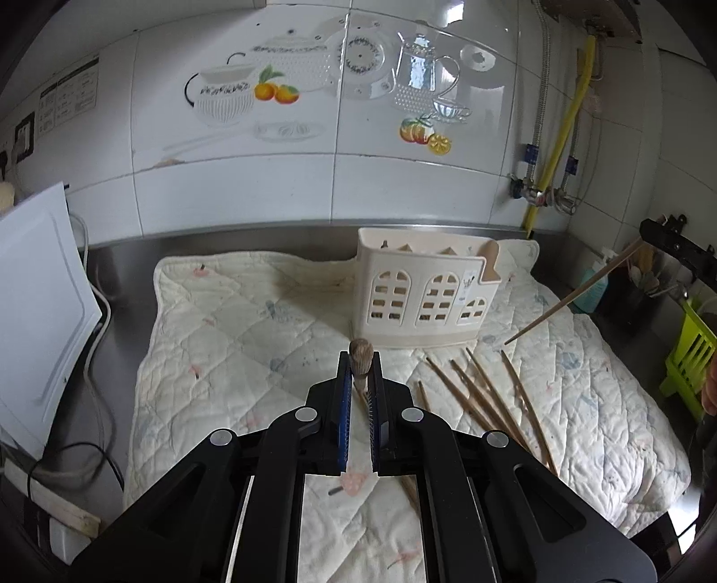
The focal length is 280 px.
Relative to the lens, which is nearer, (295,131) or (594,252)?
(295,131)

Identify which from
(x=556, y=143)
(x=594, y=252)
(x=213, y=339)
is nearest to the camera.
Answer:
(x=213, y=339)

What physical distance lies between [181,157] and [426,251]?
0.39 m

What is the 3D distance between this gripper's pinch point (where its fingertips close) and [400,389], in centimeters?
3.9

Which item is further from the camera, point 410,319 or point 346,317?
point 346,317

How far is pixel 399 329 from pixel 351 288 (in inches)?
5.59

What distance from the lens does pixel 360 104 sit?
345mm

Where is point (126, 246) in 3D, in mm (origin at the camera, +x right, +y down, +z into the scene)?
(-395, -72, 335)

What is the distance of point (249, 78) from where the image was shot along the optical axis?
278 mm

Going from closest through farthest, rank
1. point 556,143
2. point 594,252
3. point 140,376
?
1. point 140,376
2. point 556,143
3. point 594,252

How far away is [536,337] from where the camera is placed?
1.318 feet

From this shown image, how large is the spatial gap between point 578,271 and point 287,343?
73.0 cm

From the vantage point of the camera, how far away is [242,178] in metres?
0.36

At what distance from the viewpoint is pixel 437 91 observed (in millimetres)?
354

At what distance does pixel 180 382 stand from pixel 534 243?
0.71 meters

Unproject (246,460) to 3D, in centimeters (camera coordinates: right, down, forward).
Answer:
(-3.3, 4.9, 6.4)

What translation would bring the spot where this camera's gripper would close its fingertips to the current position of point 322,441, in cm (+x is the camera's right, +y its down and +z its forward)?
(-1.1, 1.0, -5.8)

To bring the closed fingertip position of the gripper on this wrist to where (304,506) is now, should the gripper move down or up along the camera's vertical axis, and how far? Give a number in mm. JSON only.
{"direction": "down", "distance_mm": 153}

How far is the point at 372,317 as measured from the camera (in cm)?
34.1

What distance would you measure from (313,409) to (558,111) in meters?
0.72

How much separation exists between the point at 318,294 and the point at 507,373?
31.6cm

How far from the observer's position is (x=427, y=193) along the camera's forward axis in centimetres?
45.9

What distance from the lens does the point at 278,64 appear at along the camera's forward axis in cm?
27.8

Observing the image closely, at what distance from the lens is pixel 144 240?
342mm

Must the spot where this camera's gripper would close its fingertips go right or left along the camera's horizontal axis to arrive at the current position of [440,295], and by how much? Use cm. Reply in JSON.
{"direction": "right", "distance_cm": 9.6}

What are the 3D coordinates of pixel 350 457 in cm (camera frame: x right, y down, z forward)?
(-1.0, 16.0, 23.0)
